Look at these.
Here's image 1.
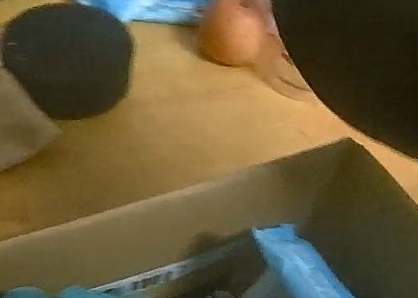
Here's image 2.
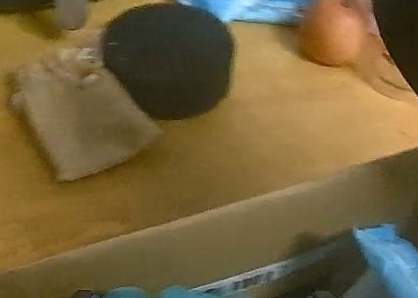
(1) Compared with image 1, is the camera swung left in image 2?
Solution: yes
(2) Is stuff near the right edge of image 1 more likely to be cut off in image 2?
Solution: yes
